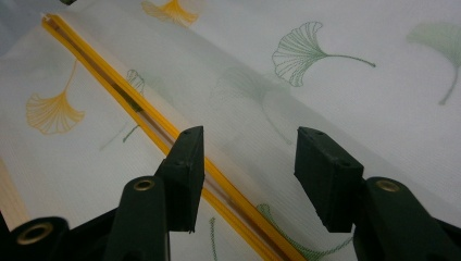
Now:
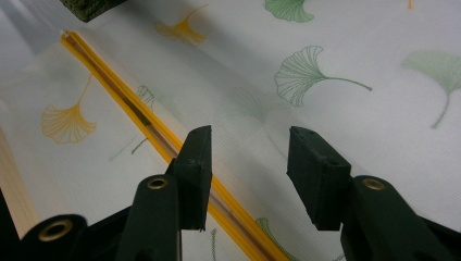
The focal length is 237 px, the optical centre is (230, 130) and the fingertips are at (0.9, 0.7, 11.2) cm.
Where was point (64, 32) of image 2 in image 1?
[45, 15]
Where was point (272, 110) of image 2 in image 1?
[270, 91]
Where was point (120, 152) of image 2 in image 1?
[111, 141]
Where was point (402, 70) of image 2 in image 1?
[408, 44]
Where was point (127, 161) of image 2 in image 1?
[119, 150]
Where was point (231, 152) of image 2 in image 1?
[227, 136]
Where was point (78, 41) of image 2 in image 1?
[61, 25]
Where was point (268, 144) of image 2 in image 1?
[267, 126]
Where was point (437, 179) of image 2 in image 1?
[446, 158]
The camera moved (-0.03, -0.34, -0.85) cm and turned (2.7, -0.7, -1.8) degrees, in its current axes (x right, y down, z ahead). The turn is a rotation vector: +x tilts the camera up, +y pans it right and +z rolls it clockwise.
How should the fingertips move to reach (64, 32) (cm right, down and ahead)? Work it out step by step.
Same point in image 1: (45, 15)
Lens distortion: small
With the camera's turn undone = (45, 15) rotated by (-2.7, 0.7, 1.8) degrees = (57, 24)
Parallax in y = 24 - 32 = -8 px, too small to triangulate
Depth ~ 22.4 cm
Right of the camera ~ -15.8 cm
Down from the camera ~ -9.4 cm
Offset = (right, down, depth) - fingertips = (-15.8, -9.4, 22.4) - (0.9, 0.7, 11.2) = (-16.7, -10.1, 11.2) cm
Between the fingers? no
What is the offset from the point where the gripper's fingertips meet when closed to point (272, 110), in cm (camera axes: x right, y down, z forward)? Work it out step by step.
Same point in image 1: (270, 91)
Lens distortion: small
With the camera's turn undone = (270, 91) rotated by (-2.7, 0.7, 1.8) degrees = (274, 104)
Parallax in y = 104 - 110 = -6 px, too small to triangulate
Depth ~ 15.8 cm
Right of the camera = (x - centre x) * depth / focal length = (272 - 230) * 15.8 / 237 = 2.8 cm
Down from the camera = (y - centre y) * depth / focal length = (110 - 130) * 15.8 / 237 = -1.3 cm
Offset = (right, down, depth) - fingertips = (2.8, -1.3, 15.8) - (0.9, 0.7, 11.2) = (1.9, -2.0, 4.6) cm
Between the fingers? no
